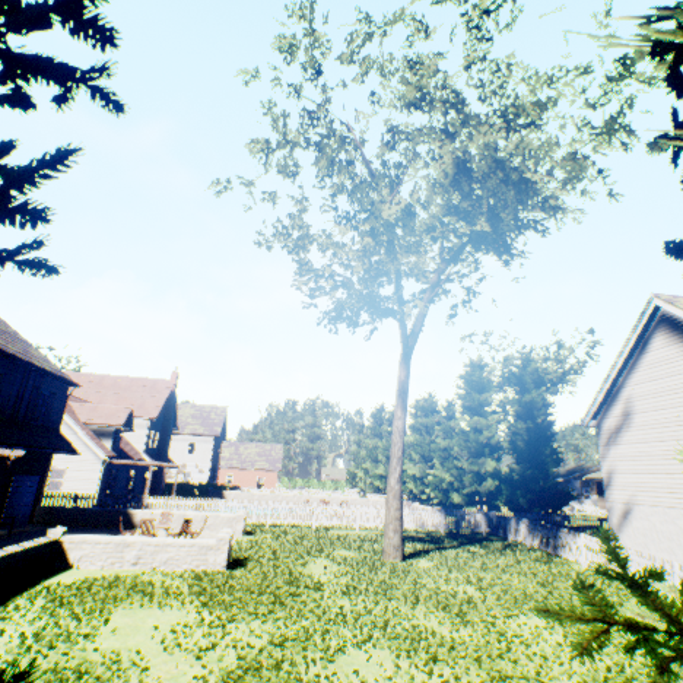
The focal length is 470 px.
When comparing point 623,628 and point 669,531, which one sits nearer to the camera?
point 623,628

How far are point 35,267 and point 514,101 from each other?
75.6ft

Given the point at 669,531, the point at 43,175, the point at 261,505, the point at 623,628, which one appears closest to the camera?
the point at 43,175

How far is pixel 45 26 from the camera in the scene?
1349 millimetres

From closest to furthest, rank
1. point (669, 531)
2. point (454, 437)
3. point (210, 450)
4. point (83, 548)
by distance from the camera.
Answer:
point (83, 548), point (669, 531), point (454, 437), point (210, 450)

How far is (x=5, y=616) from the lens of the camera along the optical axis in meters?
10.2

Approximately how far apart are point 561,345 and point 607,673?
166 ft

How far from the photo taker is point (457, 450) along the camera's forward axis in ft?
136

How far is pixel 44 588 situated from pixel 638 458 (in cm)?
2063

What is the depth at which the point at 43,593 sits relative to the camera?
12052 millimetres

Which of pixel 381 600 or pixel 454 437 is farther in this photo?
pixel 454 437

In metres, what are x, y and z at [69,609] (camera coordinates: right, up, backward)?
(-6.03, -5.89, -11.01)

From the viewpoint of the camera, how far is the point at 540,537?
23.9 meters

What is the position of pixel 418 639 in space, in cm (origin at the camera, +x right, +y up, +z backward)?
(163, -621, -1027)

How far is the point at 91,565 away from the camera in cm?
1489

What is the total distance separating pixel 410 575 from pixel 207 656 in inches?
333

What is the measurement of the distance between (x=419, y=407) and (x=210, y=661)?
4340 cm

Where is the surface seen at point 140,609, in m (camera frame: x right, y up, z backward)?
(-4.62, -6.12, -11.41)

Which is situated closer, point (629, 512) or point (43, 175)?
point (43, 175)

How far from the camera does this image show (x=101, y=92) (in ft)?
5.26

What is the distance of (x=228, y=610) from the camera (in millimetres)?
11510

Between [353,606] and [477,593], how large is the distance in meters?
4.17

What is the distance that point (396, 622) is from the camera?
11.3 metres
